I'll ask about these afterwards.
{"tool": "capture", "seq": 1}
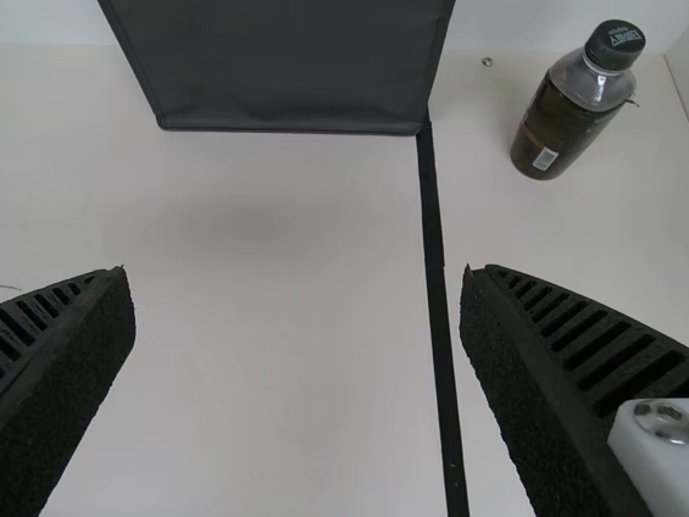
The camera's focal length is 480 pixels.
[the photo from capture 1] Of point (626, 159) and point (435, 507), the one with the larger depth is point (626, 159).
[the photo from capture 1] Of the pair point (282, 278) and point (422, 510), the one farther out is point (282, 278).
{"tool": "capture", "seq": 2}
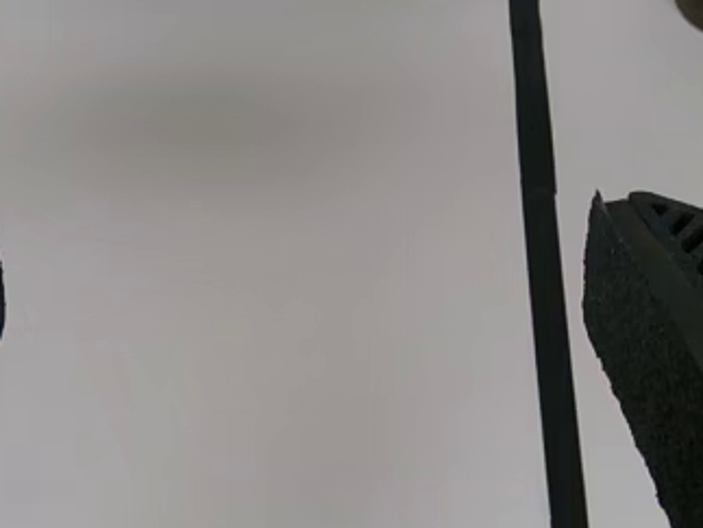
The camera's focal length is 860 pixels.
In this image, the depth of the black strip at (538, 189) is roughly 46.9 centimeters.
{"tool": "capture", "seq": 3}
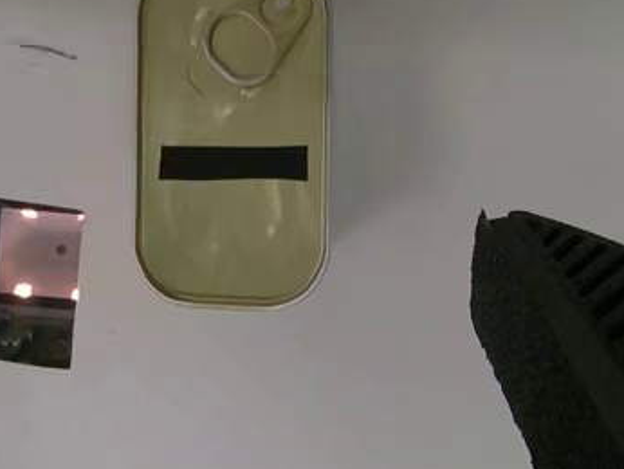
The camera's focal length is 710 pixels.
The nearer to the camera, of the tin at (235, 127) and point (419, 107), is the tin at (235, 127).
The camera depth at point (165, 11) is 20.1 centimeters.
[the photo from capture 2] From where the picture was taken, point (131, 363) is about 43.8 centimeters away.
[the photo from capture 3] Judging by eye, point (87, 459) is 26.3 centimeters from the camera.
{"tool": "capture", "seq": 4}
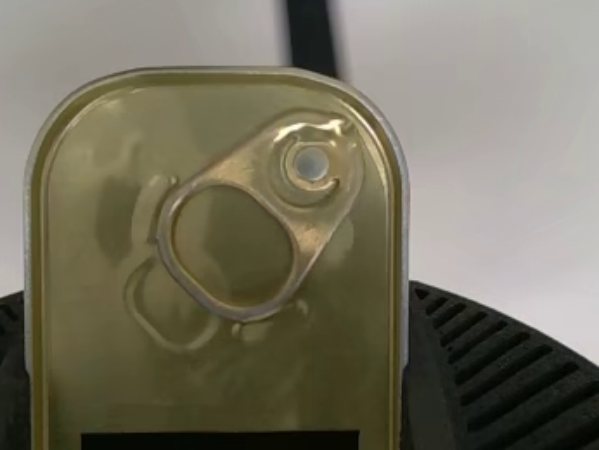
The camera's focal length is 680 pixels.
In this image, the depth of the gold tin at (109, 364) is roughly 9.3 centimeters.
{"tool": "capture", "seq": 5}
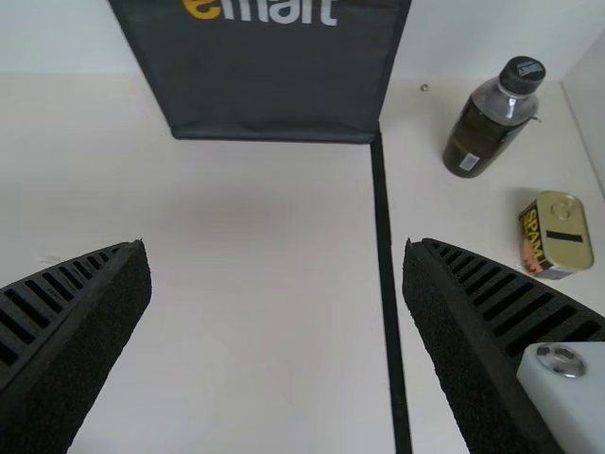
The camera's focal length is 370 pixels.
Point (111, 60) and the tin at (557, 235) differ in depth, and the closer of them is the tin at (557, 235).
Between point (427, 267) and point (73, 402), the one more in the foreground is point (73, 402).
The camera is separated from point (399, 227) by 48.3 centimeters.
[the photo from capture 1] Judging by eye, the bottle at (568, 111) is 42.0 centimeters from the camera.
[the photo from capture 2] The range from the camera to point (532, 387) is 43.4 centimeters.
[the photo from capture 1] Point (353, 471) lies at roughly 39.5 centimeters from the camera.
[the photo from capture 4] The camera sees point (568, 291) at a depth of 22.8 centimeters.
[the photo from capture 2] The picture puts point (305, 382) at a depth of 43.5 centimeters.
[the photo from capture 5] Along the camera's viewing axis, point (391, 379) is 40.2 centimeters out.
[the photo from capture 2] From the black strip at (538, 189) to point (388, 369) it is 13.0 centimeters.
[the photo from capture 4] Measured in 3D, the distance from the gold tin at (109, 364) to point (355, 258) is 3.7 centimeters.
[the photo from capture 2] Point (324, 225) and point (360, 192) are 2.7 centimeters apart.
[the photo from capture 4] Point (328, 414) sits 9.4 centimeters from the camera.
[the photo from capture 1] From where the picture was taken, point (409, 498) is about 38.8 centimeters away.
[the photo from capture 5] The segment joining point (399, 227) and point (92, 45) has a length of 52.8 centimeters.
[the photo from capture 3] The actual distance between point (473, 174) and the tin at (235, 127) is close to 9.0 centimeters.
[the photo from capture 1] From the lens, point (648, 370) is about 7.5 centimeters away.
